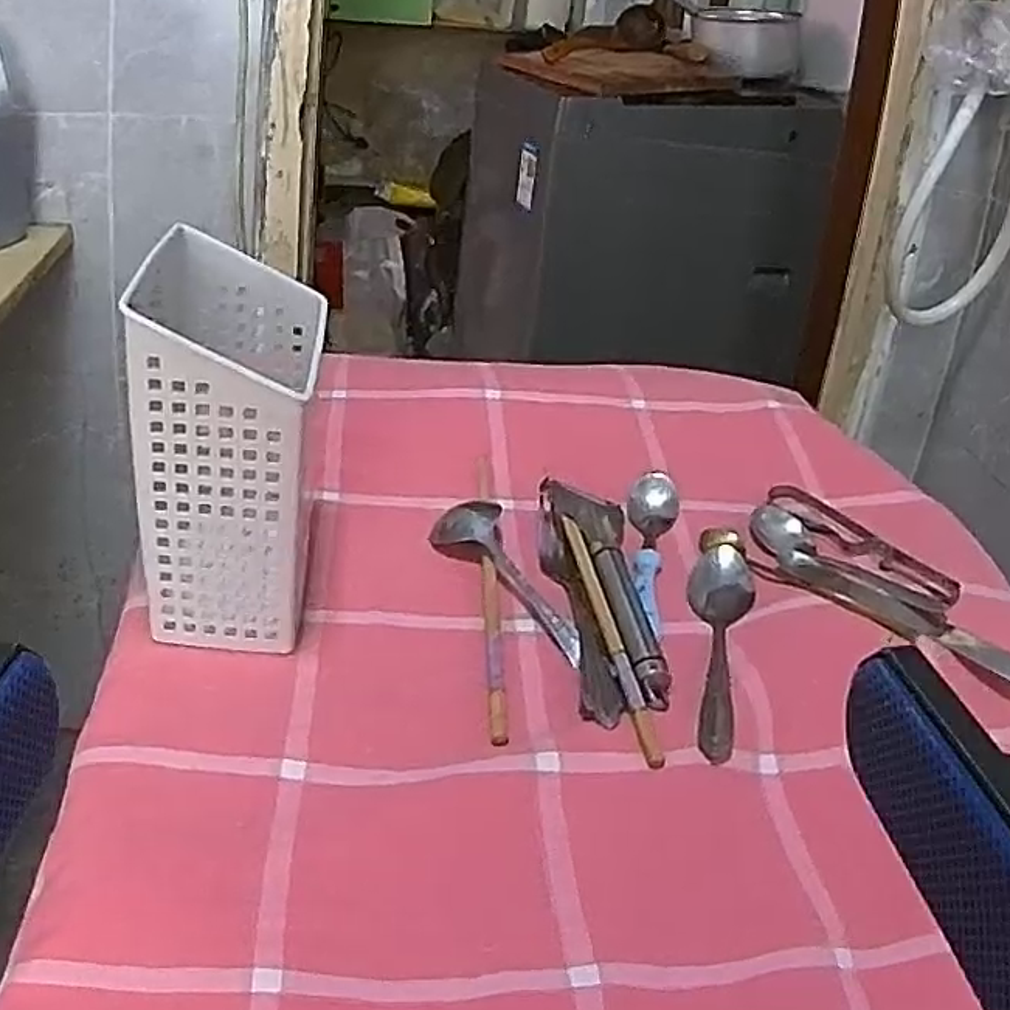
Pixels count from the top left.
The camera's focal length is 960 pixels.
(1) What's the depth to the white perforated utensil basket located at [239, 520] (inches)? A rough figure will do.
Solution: About 15 in
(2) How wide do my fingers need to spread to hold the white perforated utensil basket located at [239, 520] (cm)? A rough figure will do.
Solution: About 7 cm
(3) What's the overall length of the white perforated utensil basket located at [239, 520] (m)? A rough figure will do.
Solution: About 0.19 m
